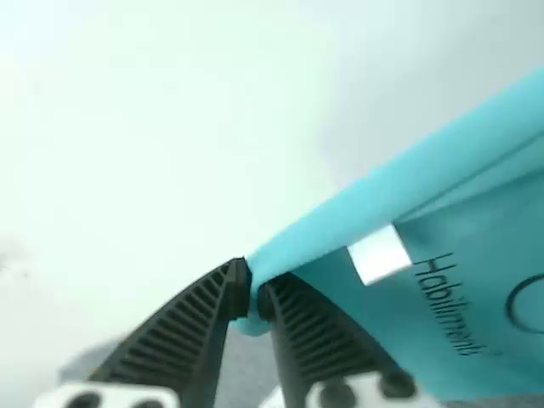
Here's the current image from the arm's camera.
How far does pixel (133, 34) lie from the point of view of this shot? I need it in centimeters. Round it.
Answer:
31 cm
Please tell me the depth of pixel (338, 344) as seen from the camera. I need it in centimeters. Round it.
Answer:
9 cm
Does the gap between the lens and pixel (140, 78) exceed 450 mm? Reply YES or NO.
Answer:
NO
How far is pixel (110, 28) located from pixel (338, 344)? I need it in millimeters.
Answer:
310 mm
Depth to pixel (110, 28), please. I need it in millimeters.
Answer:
305 mm
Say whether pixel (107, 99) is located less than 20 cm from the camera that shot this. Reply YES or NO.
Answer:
NO
